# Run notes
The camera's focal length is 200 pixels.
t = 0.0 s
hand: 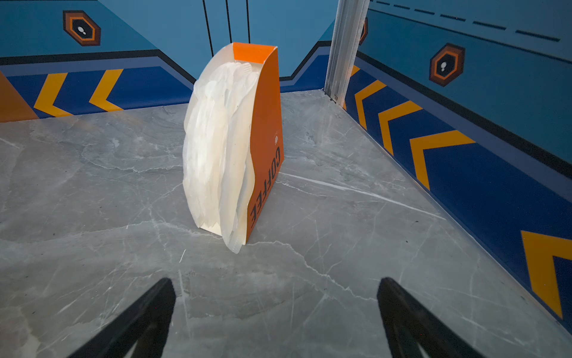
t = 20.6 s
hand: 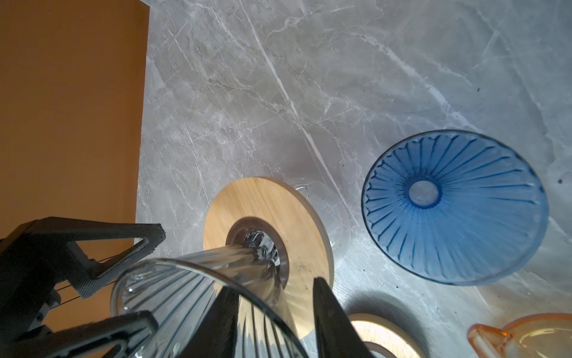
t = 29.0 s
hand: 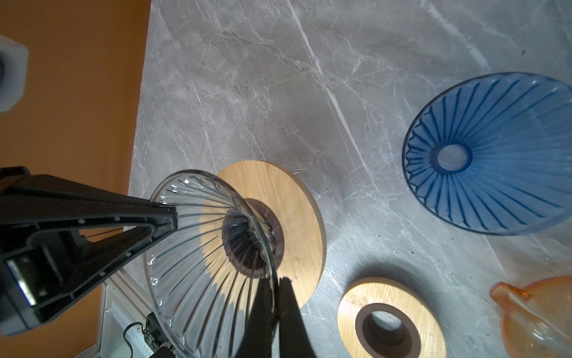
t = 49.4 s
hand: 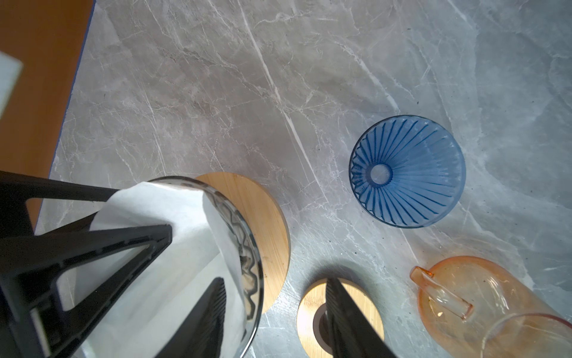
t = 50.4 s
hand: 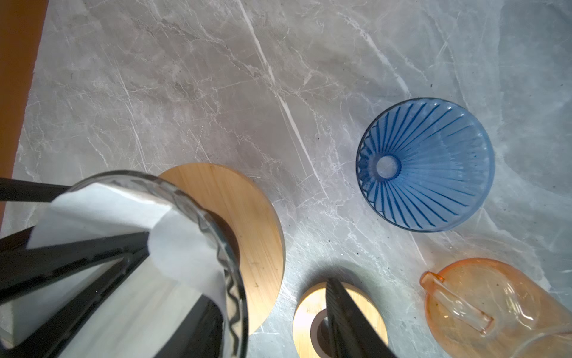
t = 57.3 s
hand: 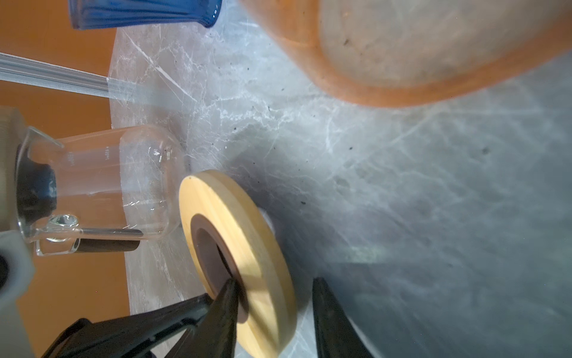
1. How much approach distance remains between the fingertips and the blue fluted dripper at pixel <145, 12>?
9.3 centimeters
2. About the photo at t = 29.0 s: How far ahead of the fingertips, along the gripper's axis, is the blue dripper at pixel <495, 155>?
9.9 centimeters
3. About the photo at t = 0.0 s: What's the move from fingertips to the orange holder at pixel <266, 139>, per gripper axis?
1.0 centimeters to the left / 2.6 centimeters up / 12.7 centimeters forward
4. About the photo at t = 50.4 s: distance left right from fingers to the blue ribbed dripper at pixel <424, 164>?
14.1 centimeters to the right
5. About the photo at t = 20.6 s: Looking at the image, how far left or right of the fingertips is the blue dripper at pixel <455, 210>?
15.1 centimeters to the right
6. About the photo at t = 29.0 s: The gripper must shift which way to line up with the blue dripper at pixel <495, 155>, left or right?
right
